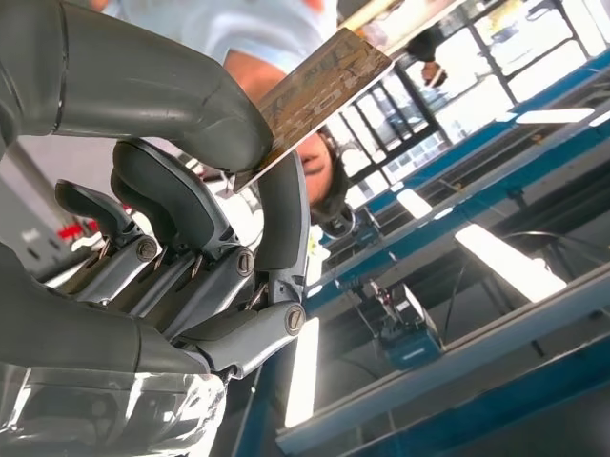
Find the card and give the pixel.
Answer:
(321, 87)

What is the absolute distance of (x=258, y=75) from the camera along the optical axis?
0.759 meters

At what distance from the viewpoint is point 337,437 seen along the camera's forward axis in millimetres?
2423

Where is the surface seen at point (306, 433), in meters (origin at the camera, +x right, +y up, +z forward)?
(0.005, -1.234, 2.450)

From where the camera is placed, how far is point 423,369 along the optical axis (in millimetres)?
2235

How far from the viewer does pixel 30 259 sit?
1200 millimetres

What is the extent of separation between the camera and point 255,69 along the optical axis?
2.485ft

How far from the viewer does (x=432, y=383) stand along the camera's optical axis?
2.251 meters

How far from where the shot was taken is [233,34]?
29.26 inches

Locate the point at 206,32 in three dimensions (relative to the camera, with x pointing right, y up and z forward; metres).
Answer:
(-0.182, 0.361, 0.744)

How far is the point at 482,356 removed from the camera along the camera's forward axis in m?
2.193
